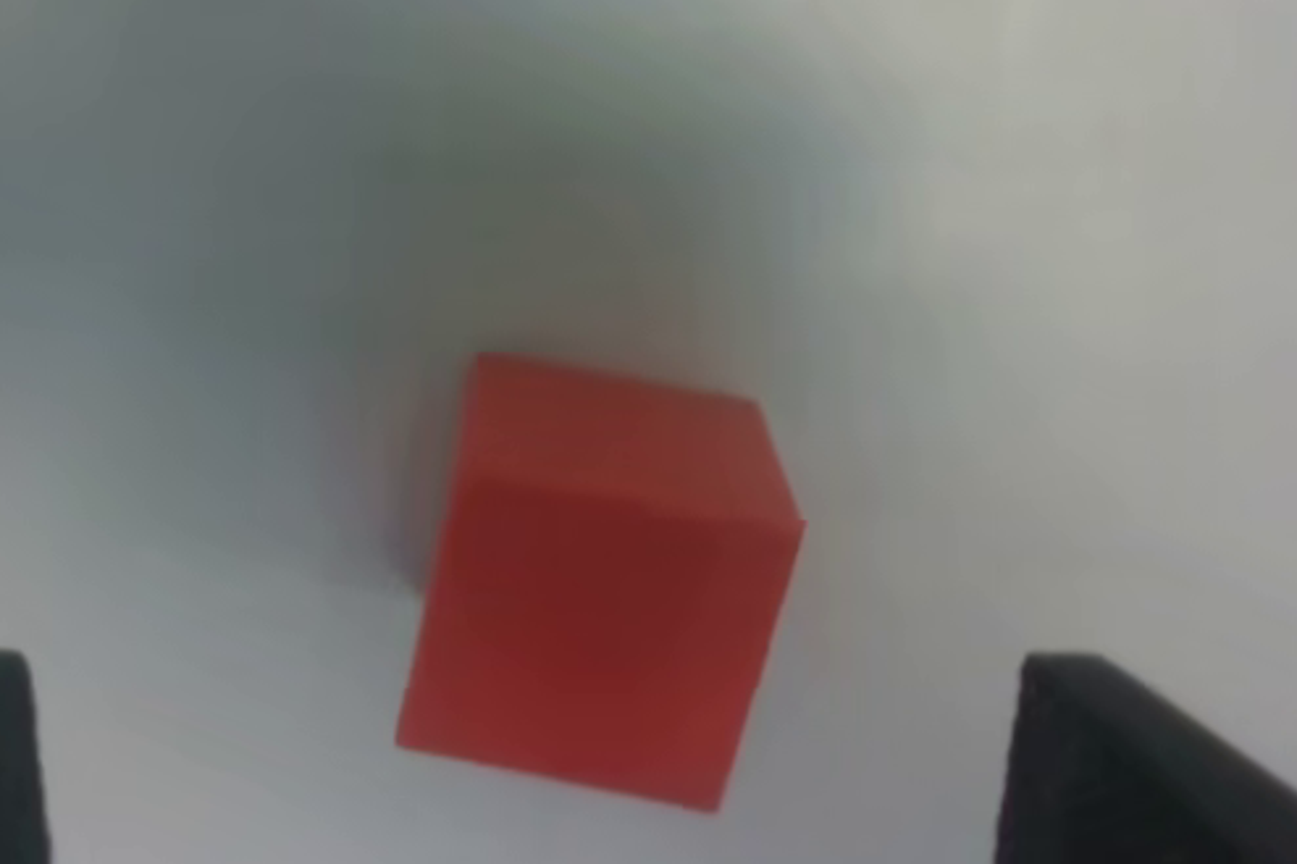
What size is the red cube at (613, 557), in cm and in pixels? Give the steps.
Physical size ≈ 5.3 cm
Edges: (570, 782), (648, 383)
Apparent size = sqrt((648 - 570)^2 + (782 - 383)^2) = 407 px
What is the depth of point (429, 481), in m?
0.224
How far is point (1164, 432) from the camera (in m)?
0.215
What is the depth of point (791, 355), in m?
0.214
